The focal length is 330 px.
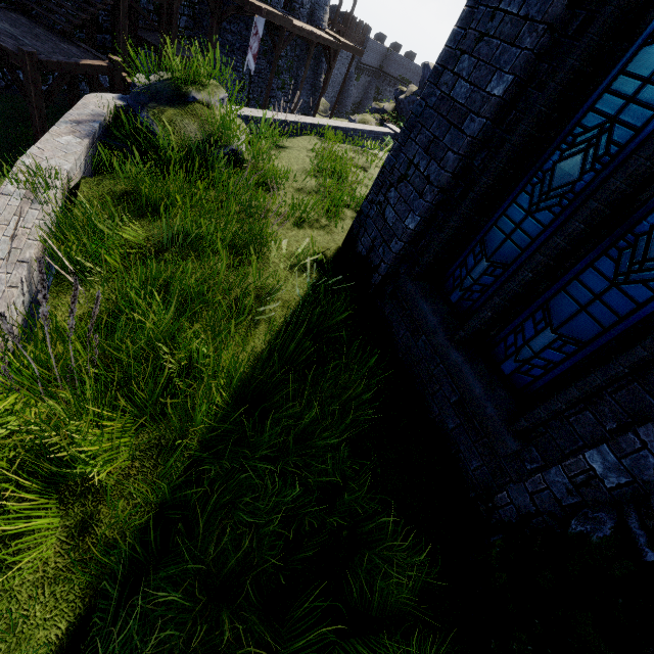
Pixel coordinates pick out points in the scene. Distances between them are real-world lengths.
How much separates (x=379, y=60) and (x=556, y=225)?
2264 inches

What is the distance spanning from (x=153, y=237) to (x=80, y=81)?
61.5ft

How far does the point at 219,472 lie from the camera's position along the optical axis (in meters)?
2.63

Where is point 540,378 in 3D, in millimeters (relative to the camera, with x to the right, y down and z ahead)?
(1923, 466, 2951)

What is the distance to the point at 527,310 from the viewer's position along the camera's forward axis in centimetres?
308

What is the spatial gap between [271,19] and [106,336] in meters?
21.6

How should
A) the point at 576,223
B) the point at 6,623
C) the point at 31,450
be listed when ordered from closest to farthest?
1. the point at 6,623
2. the point at 31,450
3. the point at 576,223

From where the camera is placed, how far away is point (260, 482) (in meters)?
2.45

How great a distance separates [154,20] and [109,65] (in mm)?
9847

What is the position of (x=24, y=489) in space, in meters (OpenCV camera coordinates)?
(-2.04, 1.10, 2.21)

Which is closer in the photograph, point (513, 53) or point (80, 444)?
point (80, 444)

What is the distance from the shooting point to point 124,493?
2.40m

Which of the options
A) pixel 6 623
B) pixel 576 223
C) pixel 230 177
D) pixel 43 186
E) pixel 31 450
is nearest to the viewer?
pixel 6 623

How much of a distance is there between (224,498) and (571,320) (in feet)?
10.2

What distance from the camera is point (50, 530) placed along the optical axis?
7.00ft

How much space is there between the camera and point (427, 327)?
150 inches

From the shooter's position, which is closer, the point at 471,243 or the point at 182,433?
the point at 182,433

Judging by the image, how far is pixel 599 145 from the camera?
8.68 feet

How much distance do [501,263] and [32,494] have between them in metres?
4.31

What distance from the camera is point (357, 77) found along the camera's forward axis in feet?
147

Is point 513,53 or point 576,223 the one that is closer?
point 576,223

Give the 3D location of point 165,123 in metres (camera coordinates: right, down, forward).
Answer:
(-2.85, -3.59, 5.75)

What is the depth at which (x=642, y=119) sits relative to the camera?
2.42m
